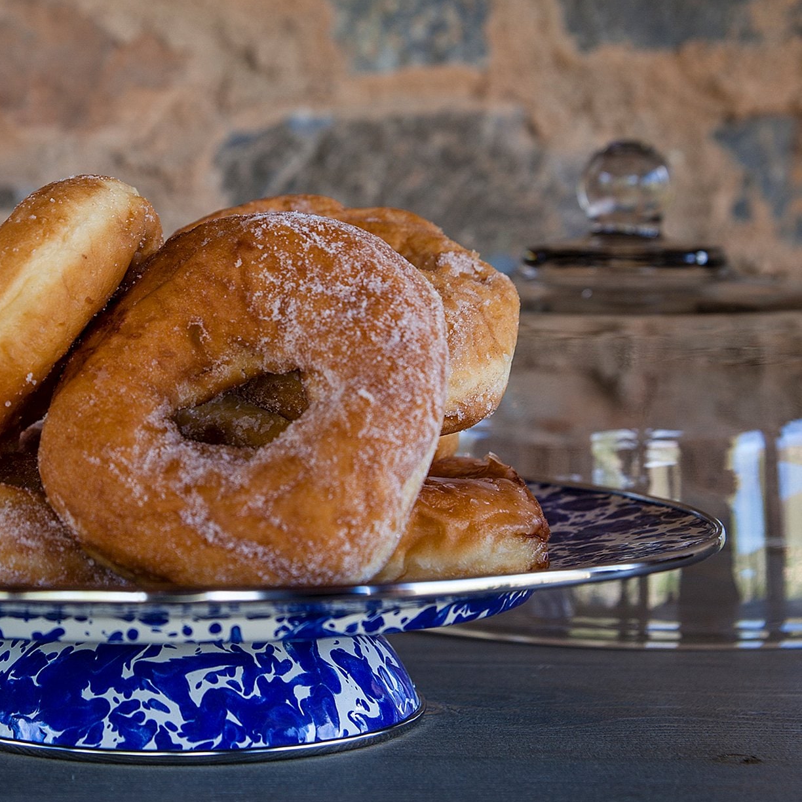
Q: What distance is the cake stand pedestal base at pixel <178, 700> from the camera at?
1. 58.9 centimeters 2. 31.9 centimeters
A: 1
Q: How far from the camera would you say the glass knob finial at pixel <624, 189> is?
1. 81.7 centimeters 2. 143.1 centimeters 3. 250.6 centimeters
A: 1
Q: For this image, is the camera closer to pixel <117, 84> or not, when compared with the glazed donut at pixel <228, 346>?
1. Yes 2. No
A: 2
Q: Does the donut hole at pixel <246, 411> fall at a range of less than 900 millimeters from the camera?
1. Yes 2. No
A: 1
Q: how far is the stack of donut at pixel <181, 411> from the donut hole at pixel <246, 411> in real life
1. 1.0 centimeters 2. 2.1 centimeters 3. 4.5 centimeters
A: 2
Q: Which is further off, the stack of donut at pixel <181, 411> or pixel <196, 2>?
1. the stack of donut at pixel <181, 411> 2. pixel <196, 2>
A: 2
